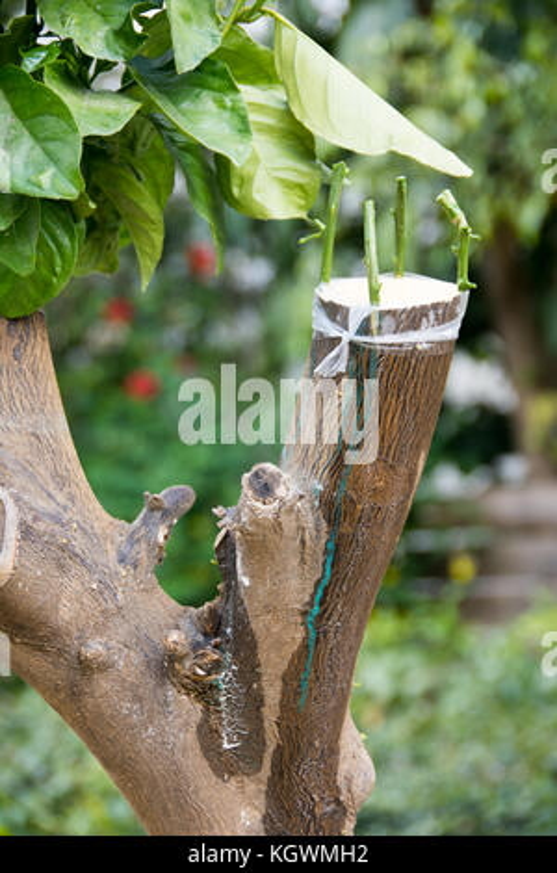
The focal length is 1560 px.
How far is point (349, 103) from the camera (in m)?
0.769
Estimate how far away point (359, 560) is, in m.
0.800
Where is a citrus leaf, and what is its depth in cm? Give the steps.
Position in the image: (349, 106)
Edge pixels: (275, 52), (468, 175)
Apparent span = √((468 − 275)² + (175 − 52)²) = 229 px
Physical span ≈ 11.3 cm
Distance from the camera = focal length × physical span / apparent span = 1560 × 11.3 / 229 = 77.0 cm
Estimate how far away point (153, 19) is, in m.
0.771
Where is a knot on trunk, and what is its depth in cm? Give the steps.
Position in the image: (155, 528)
Edge pixels: (130, 567), (182, 485)
Apparent span = √((182 − 130)² + (567 − 485)²) = 97 px
Physical span ≈ 5.2 cm
Distance from the camera = focal length × physical span / apparent span = 1560 × 5.2 / 97 = 83.6 cm
